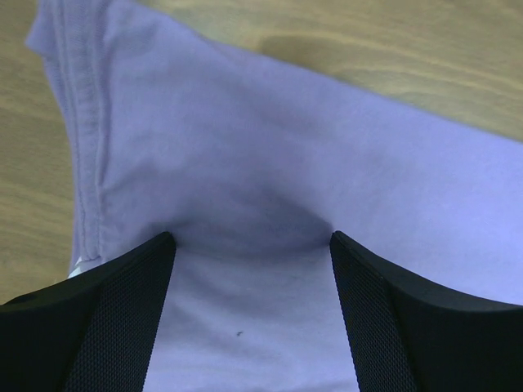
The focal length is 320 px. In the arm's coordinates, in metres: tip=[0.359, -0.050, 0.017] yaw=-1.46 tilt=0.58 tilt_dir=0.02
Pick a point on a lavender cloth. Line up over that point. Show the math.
Lavender cloth: pixel (248, 154)
Where the gripper would land: (251, 231)
Offset right in the picture ≈ -0.001 m
Offset up in the picture ≈ 0.037 m
Picture right, in the arm's axes = (cos(yaw), sin(yaw)) = (cos(-1.46), sin(-1.46)) = (0.111, -0.994)
Picture up, in the arm's axes = (-sin(yaw), cos(yaw)) = (0.994, 0.111)
Move = offset right × picture right + offset up × picture up = -0.001 × (0.111, -0.994) + 0.037 × (0.994, 0.111) = (0.037, 0.005) m
New position = tip + move = (0.359, -0.050) + (0.037, 0.005) = (0.396, -0.045) m
Length of the move = √(0.037² + 0.005²) = 0.037 m
Lined up before the move (within 0.02 m)? 0.037 ≥ 0.02, so no
